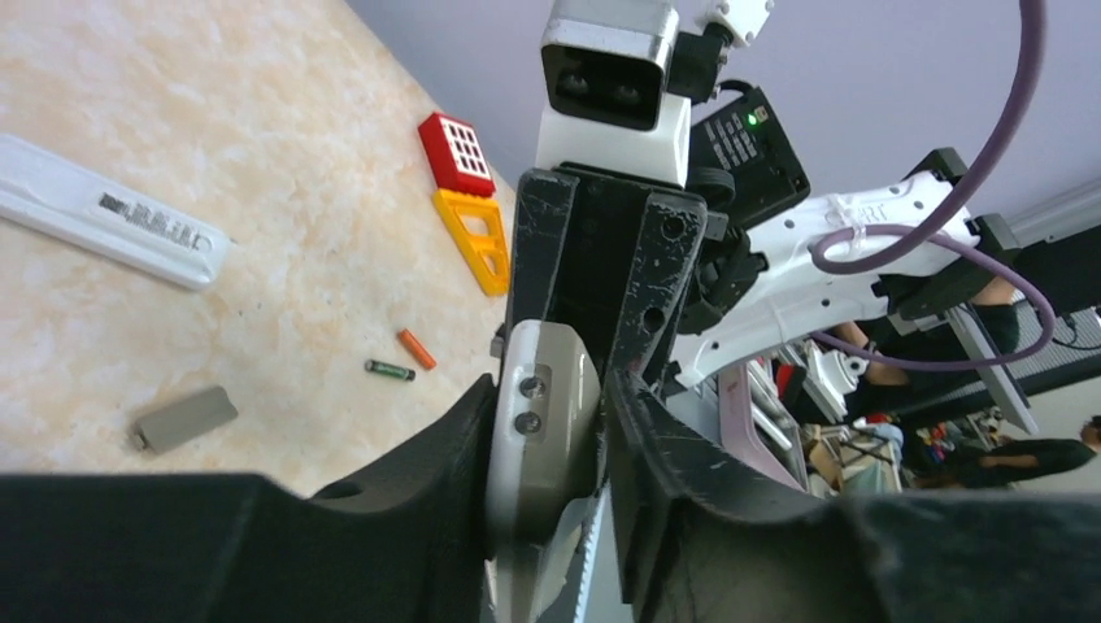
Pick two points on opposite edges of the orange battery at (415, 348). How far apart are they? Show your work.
Actual span ≈ 4.4 cm
Edges: (400, 331), (433, 368)
Span in pixels = √((433 − 400)² + (368 − 331)²) = 50 px
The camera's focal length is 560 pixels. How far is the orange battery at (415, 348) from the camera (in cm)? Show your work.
Depth = focal length × actual span / span in pixels = 560 × 4.4 / 50 = 49.3 cm
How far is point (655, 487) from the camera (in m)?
0.087
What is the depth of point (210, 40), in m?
0.484
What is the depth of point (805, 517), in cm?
4.1
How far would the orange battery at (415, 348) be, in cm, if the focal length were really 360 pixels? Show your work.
Depth = focal length × actual span / span in pixels = 360 × 4.4 / 50 = 31.7 cm
